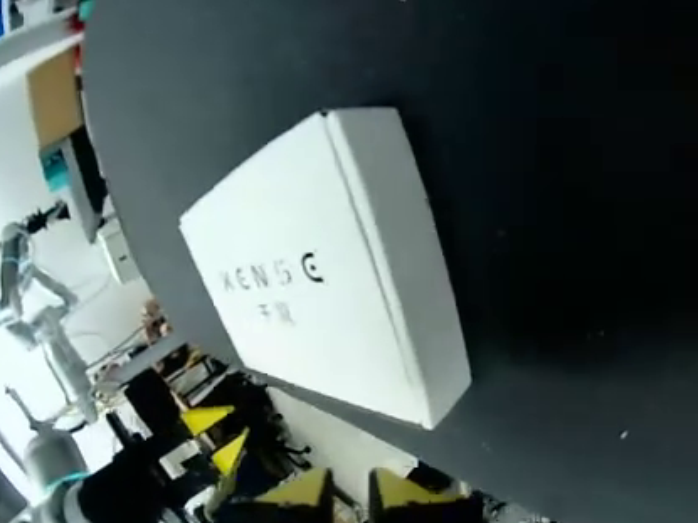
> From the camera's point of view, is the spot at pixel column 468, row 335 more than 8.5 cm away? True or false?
true
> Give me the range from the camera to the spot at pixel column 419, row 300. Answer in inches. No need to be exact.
Roughly 6 in.
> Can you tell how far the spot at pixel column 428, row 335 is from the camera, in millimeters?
I'd say 150 mm.
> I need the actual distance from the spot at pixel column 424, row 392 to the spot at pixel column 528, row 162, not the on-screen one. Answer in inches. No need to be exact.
Estimated: 4 in.
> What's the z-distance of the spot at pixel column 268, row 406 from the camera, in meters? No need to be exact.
Looks like 2.99 m.
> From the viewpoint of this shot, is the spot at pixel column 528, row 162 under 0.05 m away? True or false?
false
